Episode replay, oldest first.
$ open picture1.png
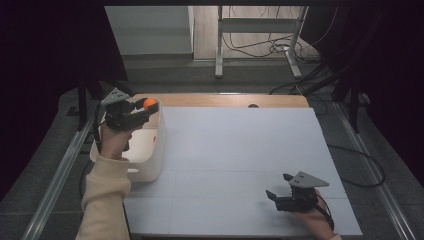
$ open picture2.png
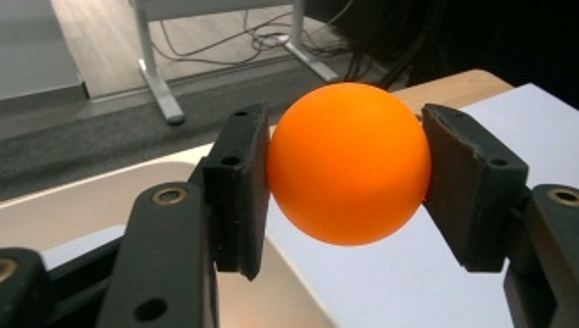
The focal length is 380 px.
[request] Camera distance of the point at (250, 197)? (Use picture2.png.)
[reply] 83 millimeters
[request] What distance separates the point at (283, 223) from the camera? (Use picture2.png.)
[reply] 378 millimeters
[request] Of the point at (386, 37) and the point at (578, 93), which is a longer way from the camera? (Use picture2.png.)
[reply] the point at (386, 37)
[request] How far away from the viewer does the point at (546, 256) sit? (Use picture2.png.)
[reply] 63 millimeters
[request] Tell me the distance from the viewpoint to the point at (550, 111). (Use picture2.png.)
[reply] 578 millimeters
